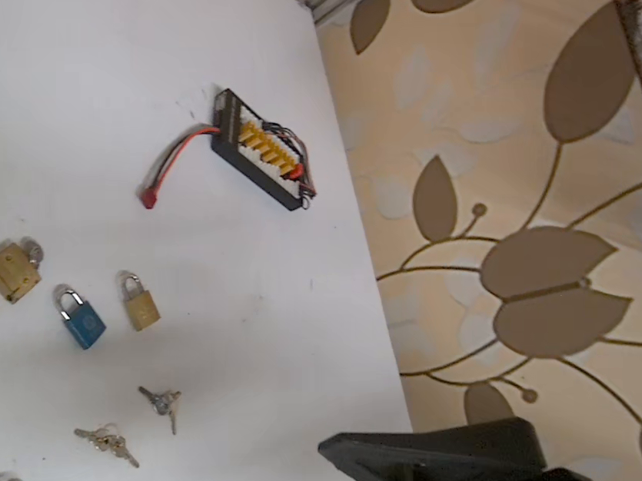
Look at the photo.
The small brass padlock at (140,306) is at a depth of 38.1 centimetres.
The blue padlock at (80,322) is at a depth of 32.7 centimetres.
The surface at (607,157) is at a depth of 73.4 centimetres.
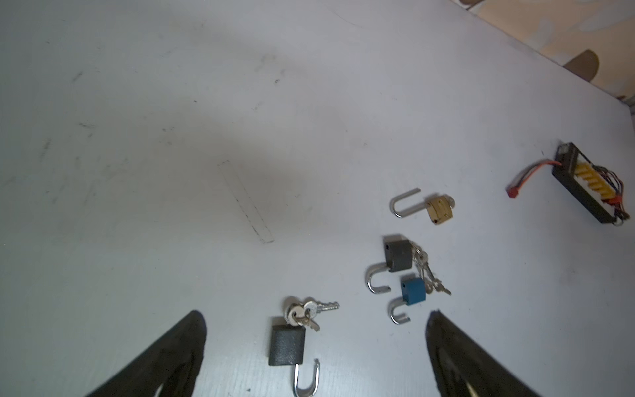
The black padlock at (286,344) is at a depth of 20.0 centimetres.
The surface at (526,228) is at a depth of 34.0 centimetres.
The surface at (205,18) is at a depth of 25.0 centimetres.
